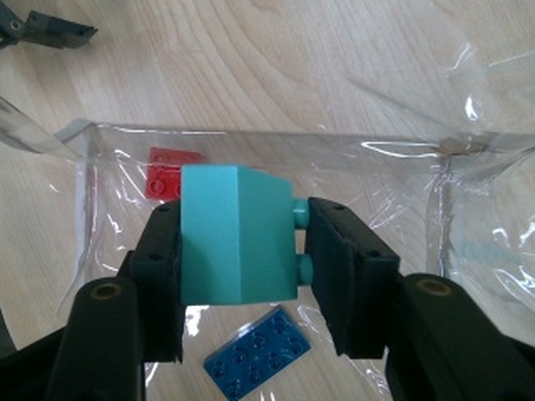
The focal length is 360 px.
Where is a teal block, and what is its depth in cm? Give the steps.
Position in the image: (239, 269)
Edge pixels: (239, 166), (239, 303)
Size in pixels = 303 - 166 = 137 px
Physical size ≈ 3.2 cm
Depth = focal length * physical size / size in pixels = 360 * 3.2 / 137 = 8.4 cm
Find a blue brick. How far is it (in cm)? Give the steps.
Position in the image: (271, 345)
Edge pixels: (241, 334), (271, 376)
Size in pixels = sqrt((271 - 241)^2 + (376 - 334)^2) = 52 px
Physical size ≈ 3.3 cm
Depth = focal length * physical size / size in pixels = 360 * 3.3 / 52 = 22.8 cm
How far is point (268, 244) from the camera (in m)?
0.091
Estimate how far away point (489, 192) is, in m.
0.226
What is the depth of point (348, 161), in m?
0.232
